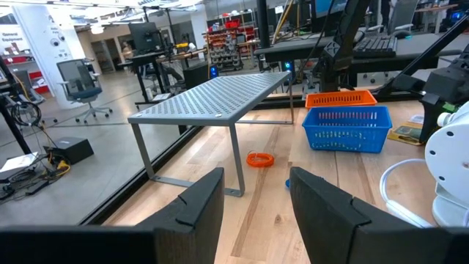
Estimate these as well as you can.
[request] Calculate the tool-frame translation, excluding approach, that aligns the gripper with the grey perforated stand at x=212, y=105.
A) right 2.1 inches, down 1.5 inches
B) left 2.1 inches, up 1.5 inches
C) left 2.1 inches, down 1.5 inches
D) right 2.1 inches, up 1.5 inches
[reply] C
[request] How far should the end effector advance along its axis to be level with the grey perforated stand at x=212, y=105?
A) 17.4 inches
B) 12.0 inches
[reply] B
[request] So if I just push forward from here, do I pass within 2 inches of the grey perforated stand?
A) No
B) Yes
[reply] A
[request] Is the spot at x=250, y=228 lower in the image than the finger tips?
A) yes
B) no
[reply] A
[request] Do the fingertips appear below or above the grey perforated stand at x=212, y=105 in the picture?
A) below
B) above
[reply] A
